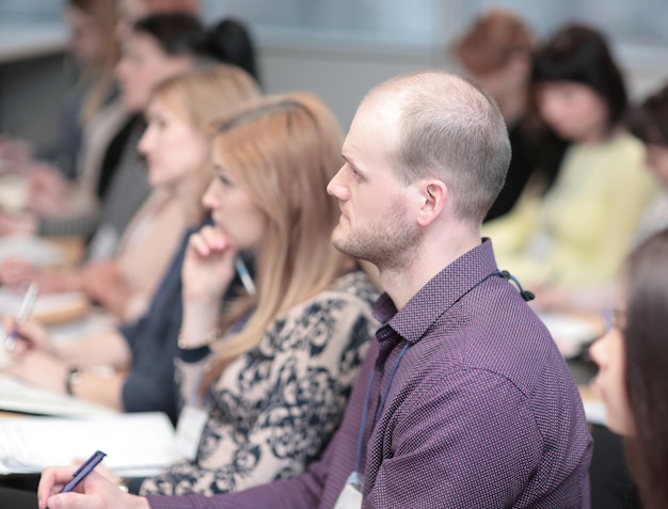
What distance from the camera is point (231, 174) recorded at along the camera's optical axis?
1868mm

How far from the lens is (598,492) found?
1549 millimetres

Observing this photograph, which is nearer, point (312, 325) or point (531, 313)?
point (531, 313)

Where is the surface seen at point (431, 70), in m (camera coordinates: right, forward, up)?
(0.14, 1.32, 0.25)

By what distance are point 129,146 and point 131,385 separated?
1.54 meters

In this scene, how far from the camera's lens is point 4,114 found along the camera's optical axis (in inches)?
214

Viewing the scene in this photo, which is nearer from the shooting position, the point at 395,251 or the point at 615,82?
the point at 395,251

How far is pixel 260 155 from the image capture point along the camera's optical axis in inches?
72.5

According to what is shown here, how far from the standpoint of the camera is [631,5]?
4703 mm

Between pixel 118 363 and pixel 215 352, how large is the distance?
2.11 ft

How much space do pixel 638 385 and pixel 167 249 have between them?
1907 millimetres

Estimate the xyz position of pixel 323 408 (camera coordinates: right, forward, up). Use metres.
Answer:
(-0.02, 1.61, -0.26)

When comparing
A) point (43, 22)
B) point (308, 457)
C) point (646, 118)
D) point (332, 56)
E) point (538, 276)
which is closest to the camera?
point (308, 457)

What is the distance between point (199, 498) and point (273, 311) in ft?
1.30

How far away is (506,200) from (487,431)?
2.45 meters

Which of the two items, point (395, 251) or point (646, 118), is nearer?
point (395, 251)

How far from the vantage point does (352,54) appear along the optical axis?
16.9 feet

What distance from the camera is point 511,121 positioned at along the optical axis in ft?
11.5

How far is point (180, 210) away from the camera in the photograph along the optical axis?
267 centimetres

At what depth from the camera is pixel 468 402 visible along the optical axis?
116 cm

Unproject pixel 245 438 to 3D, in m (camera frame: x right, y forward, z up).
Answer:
(-0.16, 1.76, -0.34)

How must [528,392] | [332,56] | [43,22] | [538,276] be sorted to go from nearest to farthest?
[528,392] < [538,276] < [332,56] < [43,22]

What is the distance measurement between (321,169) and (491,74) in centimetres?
205
